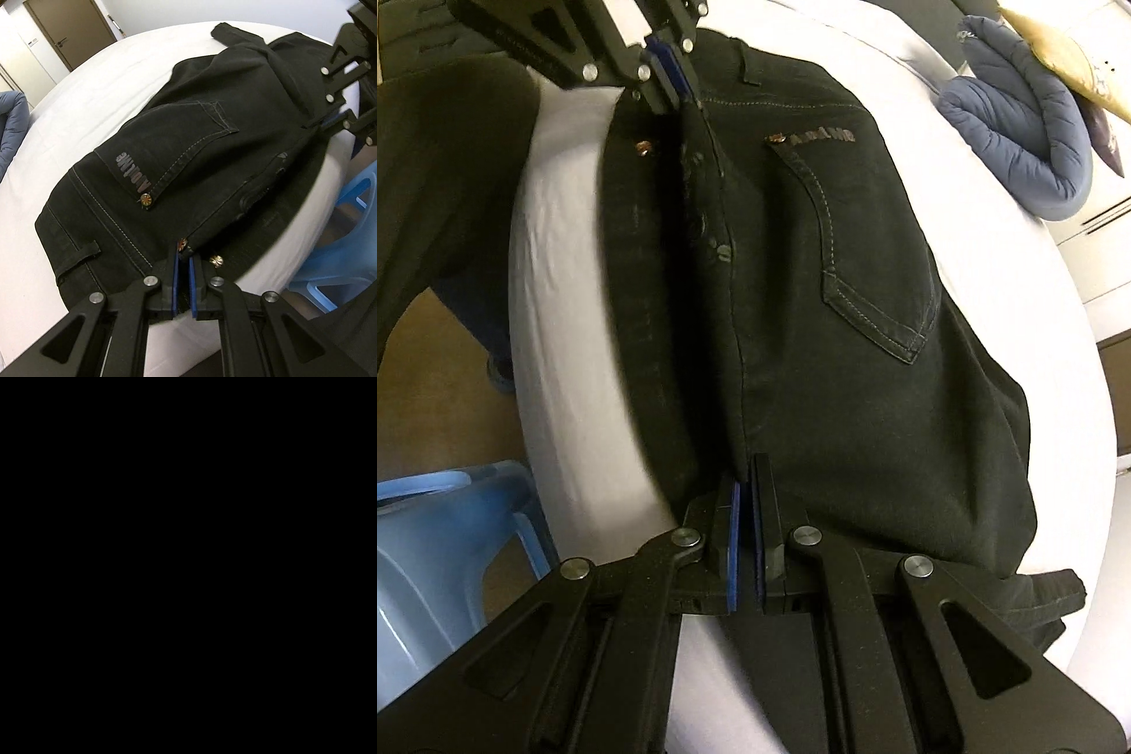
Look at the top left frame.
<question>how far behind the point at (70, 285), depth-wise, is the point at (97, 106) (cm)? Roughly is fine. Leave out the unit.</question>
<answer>25</answer>
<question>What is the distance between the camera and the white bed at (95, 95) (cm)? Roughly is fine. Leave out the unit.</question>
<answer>42</answer>
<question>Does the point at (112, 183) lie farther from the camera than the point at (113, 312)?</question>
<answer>yes</answer>
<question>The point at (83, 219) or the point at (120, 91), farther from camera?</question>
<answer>point at (120, 91)</answer>
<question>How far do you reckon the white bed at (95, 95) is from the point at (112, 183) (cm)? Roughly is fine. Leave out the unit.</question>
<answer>43</answer>
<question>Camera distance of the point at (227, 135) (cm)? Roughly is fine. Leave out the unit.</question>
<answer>16</answer>
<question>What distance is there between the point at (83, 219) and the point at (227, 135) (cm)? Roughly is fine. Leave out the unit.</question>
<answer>15</answer>
